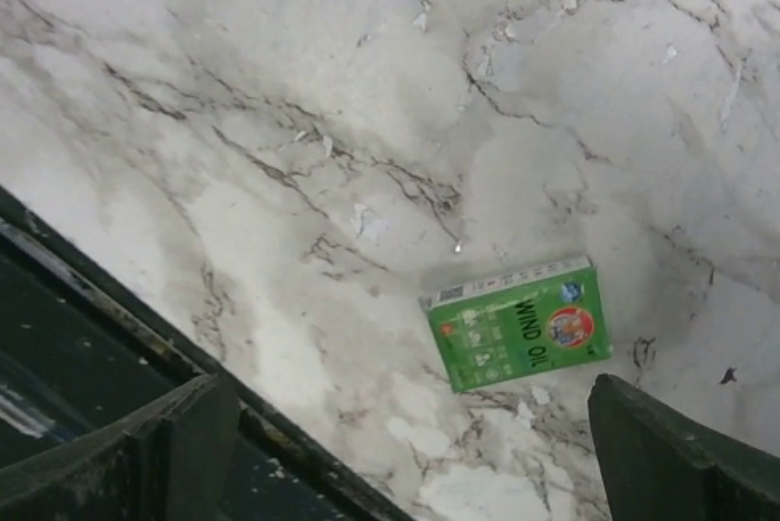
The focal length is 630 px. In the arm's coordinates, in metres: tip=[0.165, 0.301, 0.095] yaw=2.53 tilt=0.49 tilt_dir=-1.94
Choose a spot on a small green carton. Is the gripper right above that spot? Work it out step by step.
Small green carton: at (503, 327)
Going straight down, the gripper lands at: (443, 285)
Gap right in the image ≈ 0.020 m
Gap up in the image ≈ -0.010 m
Image right, in the arm's axes = (cos(yaw), sin(yaw)) = (cos(2.53), sin(2.53)) = (-0.819, 0.574)
Image up, in the arm's axes = (-sin(yaw), cos(yaw)) = (-0.574, -0.819)
Move = gap right * image right + gap up * image up = 0.020 * (-0.819, 0.574) + (-0.010) * (-0.574, -0.819) = (-0.011, 0.020) m
Goal = tip + move = (0.165, 0.301) + (-0.011, 0.020) = (0.154, 0.321) m
Distance to move = sqrt((-0.011)^2 + 0.020^2) = 0.023 m
Lined up (within 0.02 m)? 0.023 >= 0.02, so no
